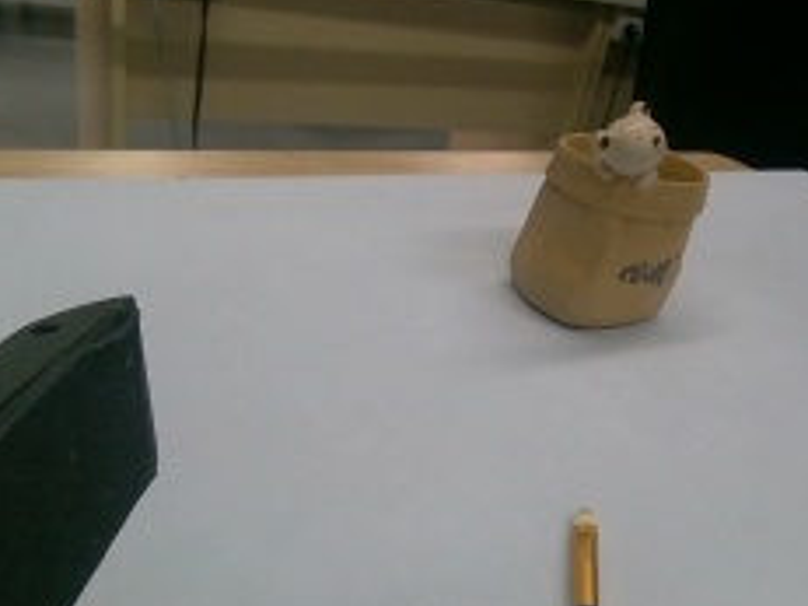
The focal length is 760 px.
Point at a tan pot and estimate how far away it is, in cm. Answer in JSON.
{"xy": [599, 246], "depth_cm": 34.7}
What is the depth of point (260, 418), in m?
0.267
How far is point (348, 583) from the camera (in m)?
0.212
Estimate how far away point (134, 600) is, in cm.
19.4
